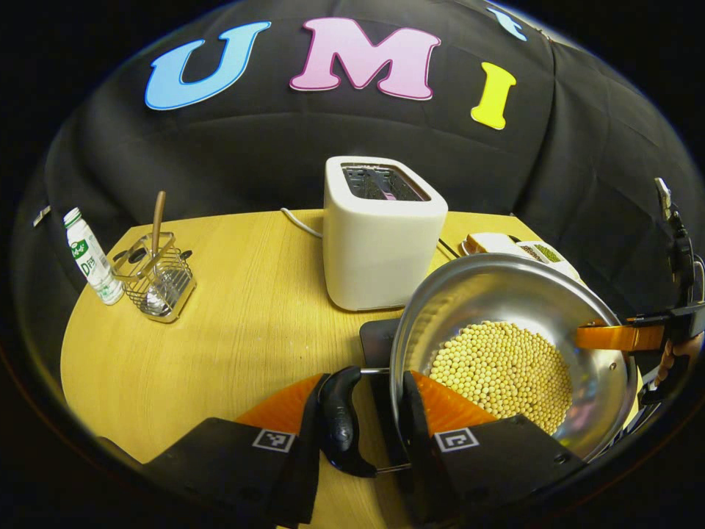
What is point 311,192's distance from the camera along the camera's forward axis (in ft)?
1.997

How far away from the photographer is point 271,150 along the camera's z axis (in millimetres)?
498

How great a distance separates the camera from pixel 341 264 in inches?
9.58

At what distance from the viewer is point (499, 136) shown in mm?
557

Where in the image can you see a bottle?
[90,257]

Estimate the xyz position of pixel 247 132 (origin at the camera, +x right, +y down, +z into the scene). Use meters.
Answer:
(-0.257, -0.357, 0.445)

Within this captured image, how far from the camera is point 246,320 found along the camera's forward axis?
28.6cm

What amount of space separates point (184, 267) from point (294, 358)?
0.221 meters

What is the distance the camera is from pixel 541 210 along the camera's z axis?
70.2 cm

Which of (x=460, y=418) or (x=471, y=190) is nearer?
(x=460, y=418)

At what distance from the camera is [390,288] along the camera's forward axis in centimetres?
26.8

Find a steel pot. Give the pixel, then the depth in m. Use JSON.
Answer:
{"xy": [520, 294], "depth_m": 0.216}

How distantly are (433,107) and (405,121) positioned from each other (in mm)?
100

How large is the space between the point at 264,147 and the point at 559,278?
0.639 m

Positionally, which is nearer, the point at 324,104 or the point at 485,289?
the point at 485,289

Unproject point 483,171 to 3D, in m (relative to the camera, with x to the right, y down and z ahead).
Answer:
(0.431, -0.359, 0.652)

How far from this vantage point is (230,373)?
222mm

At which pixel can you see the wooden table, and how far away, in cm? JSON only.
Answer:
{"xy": [204, 353], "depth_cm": 23.7}

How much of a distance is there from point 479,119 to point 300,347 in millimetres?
792

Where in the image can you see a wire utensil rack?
(156, 275)

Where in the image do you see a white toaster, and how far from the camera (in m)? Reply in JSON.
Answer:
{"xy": [381, 235], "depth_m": 0.214}

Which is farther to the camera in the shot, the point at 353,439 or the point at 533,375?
the point at 533,375
